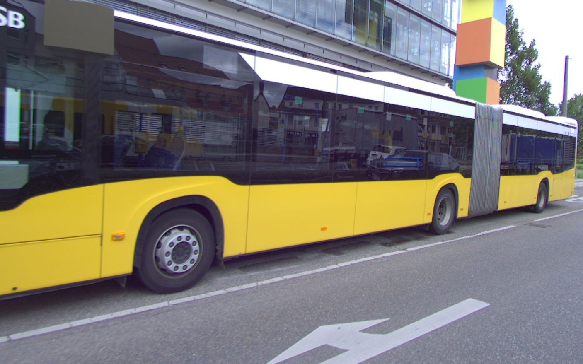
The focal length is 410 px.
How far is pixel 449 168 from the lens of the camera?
27.4 ft

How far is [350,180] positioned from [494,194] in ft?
18.3

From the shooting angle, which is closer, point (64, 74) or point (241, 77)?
point (64, 74)

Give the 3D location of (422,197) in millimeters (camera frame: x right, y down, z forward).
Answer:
(2503, 283, 7779)

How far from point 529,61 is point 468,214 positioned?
3305 cm

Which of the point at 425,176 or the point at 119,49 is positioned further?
the point at 425,176

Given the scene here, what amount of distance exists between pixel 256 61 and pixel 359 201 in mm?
2750

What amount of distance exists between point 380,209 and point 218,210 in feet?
10.4

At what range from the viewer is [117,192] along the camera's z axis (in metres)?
4.11

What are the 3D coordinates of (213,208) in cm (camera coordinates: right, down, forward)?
(-91, 30, 486)

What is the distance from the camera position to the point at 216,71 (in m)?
4.67

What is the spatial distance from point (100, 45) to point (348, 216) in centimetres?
412

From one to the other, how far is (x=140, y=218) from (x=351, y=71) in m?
3.57

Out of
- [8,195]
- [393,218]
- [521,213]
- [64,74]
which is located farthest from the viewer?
[521,213]

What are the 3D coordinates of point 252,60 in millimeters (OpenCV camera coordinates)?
(-476, -1440, 5009)

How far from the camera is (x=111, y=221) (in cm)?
410

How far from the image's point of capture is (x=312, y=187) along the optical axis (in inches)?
230

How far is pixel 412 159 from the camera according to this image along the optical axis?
7.98 metres

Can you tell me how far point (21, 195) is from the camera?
11.8ft

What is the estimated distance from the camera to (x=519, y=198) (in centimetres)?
1094

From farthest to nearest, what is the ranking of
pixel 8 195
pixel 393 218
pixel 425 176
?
pixel 425 176
pixel 393 218
pixel 8 195

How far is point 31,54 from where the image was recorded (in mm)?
3526

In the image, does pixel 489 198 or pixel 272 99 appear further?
pixel 489 198
